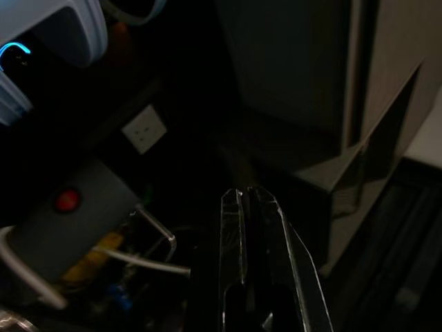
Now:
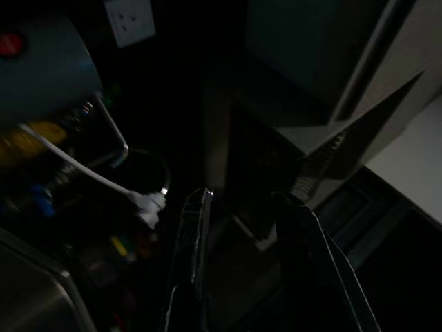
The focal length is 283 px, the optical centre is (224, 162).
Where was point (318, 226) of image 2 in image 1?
on the gripper
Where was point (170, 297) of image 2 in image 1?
on the gripper
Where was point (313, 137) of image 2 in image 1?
[332, 174]
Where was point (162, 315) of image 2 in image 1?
on the gripper
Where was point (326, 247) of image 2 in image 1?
on the gripper
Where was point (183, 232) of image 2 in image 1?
on the gripper
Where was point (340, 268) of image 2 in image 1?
on the gripper
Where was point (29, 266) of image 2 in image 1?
out of view
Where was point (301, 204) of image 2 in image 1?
on the gripper
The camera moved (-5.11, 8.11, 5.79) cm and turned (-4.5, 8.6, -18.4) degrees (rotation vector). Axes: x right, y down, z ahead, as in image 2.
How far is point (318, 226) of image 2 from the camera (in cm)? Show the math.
Same point in image 1: it moves with the camera, so can't triangulate
Depth by eye ≈ 8.2 cm
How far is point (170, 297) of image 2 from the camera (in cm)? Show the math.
Same point in image 1: it moves with the camera, so can't triangulate
Depth by eye ≈ 6.0 cm
